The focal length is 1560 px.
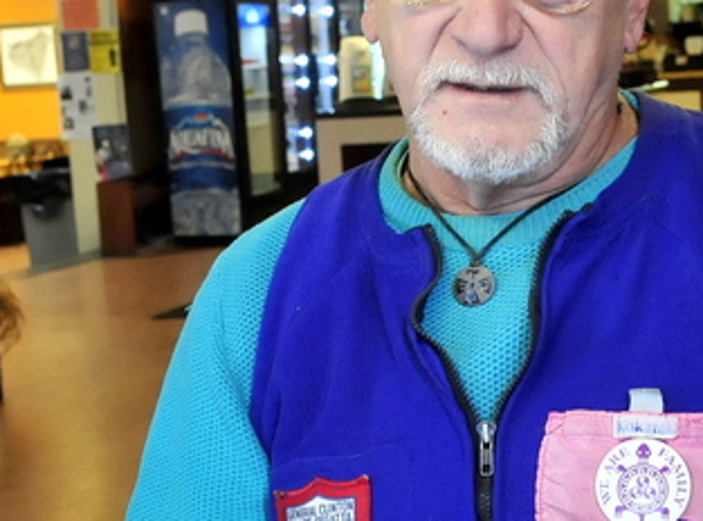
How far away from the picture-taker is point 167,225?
12.7 metres

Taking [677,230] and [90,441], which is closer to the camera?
[677,230]

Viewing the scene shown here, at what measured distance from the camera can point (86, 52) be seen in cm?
1186

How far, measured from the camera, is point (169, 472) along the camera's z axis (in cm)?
144

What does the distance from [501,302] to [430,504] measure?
0.66 ft

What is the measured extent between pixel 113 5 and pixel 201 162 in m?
1.32

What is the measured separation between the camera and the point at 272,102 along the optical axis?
12730 millimetres

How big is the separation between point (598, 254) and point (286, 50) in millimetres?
11729

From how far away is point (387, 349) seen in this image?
1379mm

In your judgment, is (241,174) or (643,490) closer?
(643,490)

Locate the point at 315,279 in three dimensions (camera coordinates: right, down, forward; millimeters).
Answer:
(-33, 18, 1448)

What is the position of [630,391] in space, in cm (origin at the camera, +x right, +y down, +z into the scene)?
(23, 11, 129)

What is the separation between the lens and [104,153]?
1188cm

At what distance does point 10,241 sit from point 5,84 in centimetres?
334

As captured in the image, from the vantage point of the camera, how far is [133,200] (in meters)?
12.0

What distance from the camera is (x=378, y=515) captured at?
1.32 metres

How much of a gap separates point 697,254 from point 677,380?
117mm

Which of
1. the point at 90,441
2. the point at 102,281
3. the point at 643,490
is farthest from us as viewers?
the point at 102,281

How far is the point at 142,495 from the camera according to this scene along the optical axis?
4.76 ft

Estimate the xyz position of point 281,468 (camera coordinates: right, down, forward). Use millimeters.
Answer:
(-62, 186, 1393)

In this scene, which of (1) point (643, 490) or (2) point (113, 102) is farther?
(2) point (113, 102)

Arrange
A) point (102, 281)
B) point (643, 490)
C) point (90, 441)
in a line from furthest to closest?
1. point (102, 281)
2. point (90, 441)
3. point (643, 490)

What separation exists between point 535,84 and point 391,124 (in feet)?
20.3
